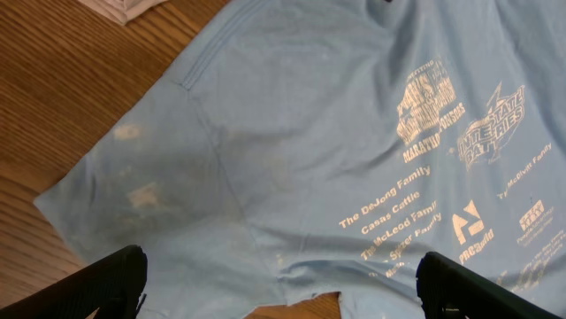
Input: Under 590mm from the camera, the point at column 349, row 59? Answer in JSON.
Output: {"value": true}
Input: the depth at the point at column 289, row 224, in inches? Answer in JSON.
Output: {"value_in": 11}
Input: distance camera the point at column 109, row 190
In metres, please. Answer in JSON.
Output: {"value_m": 0.23}
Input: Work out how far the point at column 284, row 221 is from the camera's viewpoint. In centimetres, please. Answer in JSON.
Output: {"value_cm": 27}
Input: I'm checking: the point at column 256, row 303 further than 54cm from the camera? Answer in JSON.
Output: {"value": false}
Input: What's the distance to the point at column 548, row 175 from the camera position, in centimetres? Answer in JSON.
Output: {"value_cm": 35}
